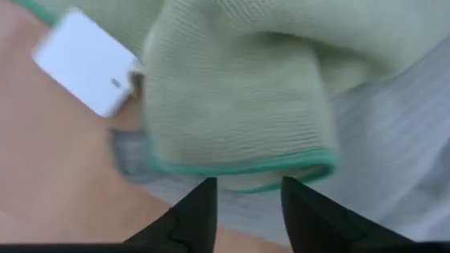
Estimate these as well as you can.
Quick check: width of the white tag?
4.8cm
